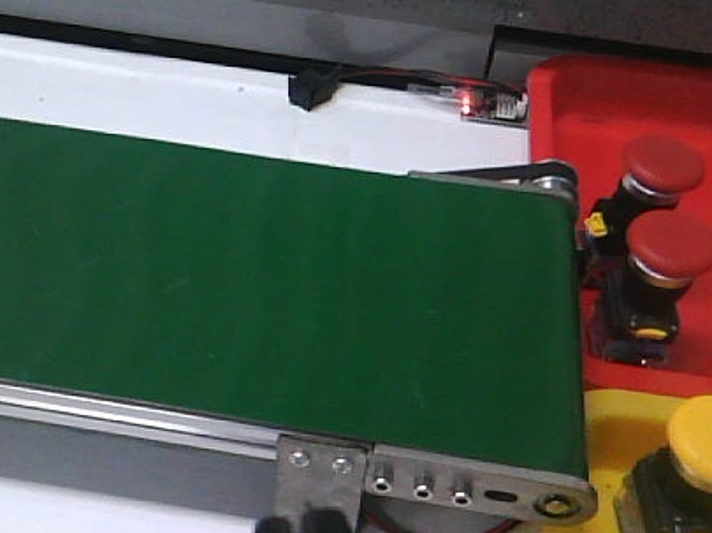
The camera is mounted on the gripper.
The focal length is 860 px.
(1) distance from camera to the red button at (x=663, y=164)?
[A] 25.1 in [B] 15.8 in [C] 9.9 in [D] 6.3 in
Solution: B
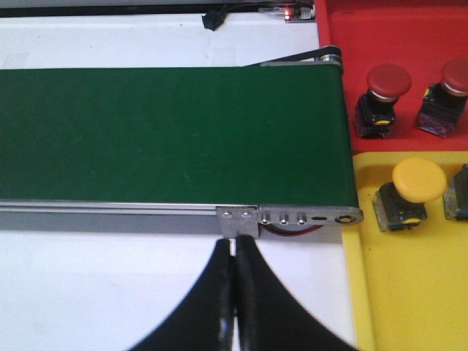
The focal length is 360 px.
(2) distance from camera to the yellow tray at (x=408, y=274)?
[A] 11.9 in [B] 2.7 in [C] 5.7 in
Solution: A
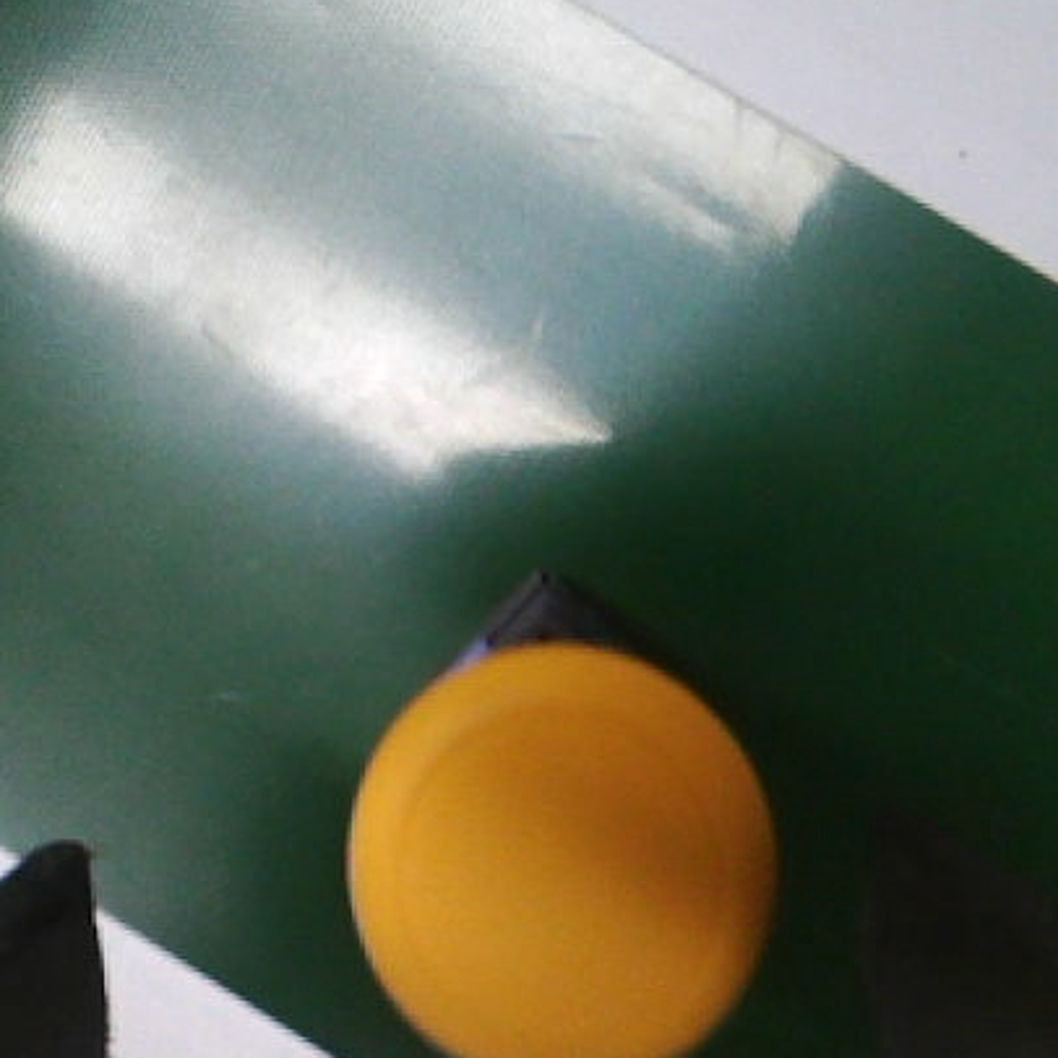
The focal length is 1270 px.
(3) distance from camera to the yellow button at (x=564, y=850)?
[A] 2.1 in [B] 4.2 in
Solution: B
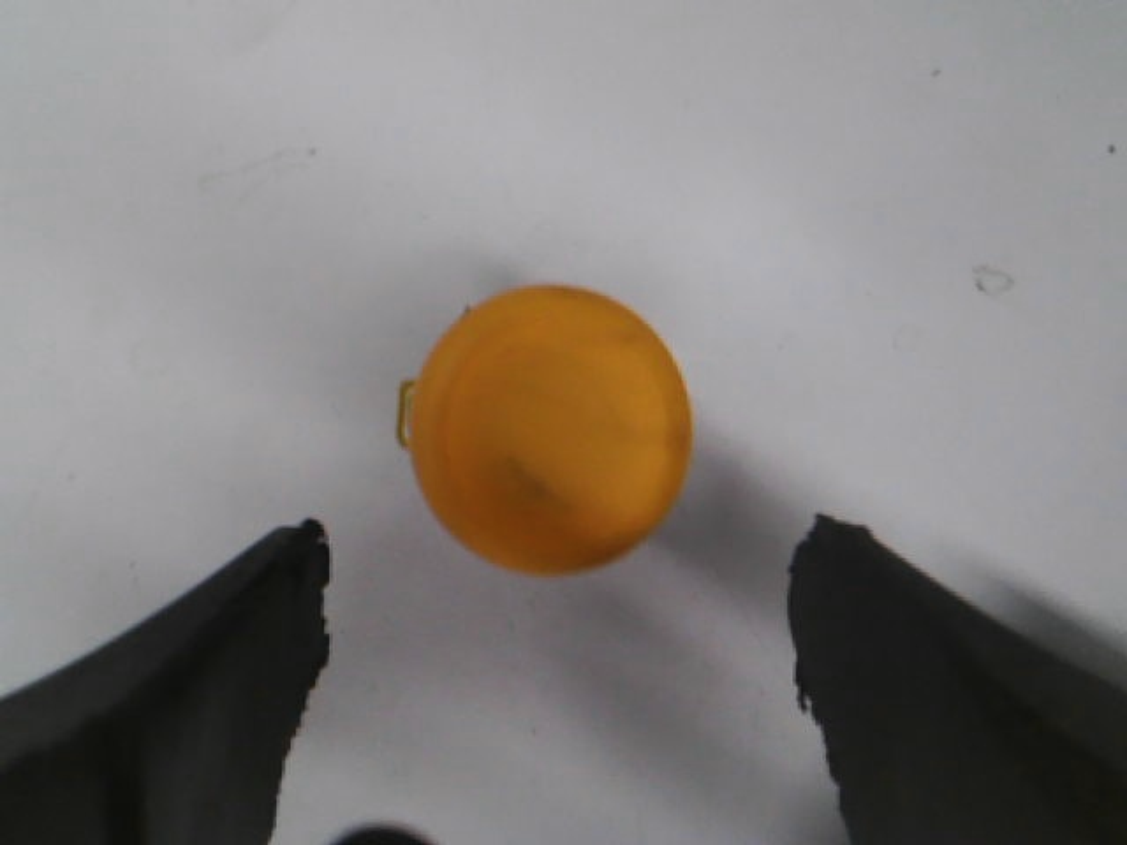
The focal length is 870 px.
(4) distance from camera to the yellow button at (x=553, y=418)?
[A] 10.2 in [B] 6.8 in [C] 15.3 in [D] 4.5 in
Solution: D
